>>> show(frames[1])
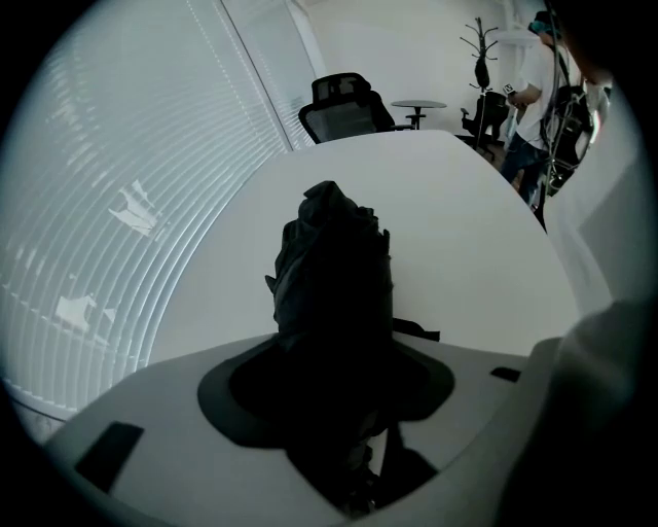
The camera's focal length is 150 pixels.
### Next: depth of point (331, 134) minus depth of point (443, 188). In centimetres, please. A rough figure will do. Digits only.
61

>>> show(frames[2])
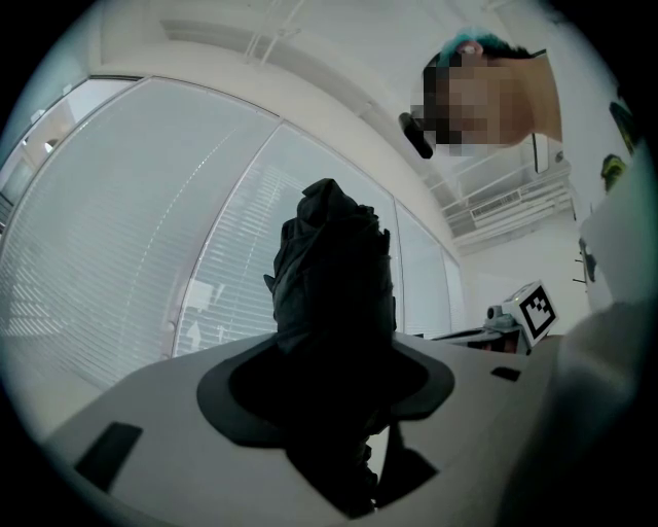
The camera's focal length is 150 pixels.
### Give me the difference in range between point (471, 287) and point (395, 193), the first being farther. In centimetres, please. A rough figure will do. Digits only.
100

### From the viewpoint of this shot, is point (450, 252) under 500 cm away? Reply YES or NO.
YES.

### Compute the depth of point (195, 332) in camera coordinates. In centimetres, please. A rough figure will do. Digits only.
35

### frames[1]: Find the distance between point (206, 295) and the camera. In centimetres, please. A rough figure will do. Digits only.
23

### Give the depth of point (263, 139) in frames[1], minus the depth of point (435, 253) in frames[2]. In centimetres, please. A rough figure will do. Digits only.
-118

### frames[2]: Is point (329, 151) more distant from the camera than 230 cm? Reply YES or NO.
NO.

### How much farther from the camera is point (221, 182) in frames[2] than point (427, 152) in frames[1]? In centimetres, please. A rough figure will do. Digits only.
25

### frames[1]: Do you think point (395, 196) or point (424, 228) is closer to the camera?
point (424, 228)

